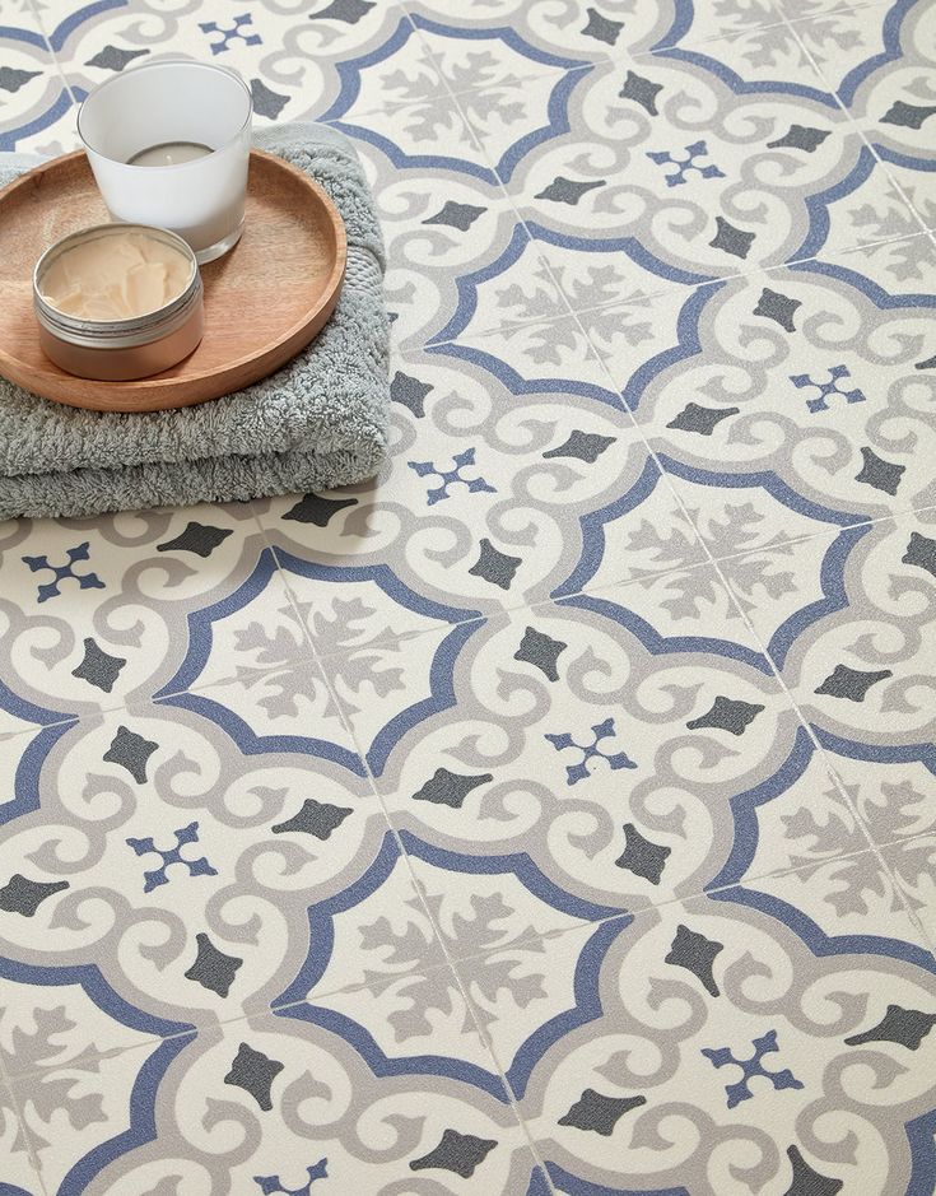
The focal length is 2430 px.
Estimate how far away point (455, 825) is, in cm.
107.7
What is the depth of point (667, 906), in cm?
105.9
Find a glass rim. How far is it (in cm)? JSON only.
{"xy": [156, 66], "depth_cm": 117.1}
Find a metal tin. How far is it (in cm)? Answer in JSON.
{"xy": [120, 335], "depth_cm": 111.1}
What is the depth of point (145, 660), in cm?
112.2
